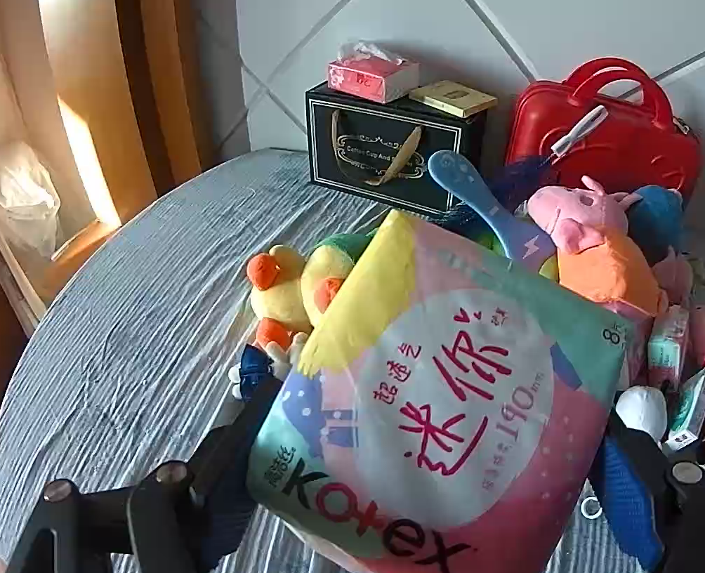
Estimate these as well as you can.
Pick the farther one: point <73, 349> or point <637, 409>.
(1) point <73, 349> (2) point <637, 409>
(1) point <73, 349>
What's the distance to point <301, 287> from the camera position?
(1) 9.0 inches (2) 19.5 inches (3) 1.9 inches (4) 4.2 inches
(2) 19.5 inches
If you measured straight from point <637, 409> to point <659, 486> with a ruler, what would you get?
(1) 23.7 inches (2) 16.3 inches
(2) 16.3 inches
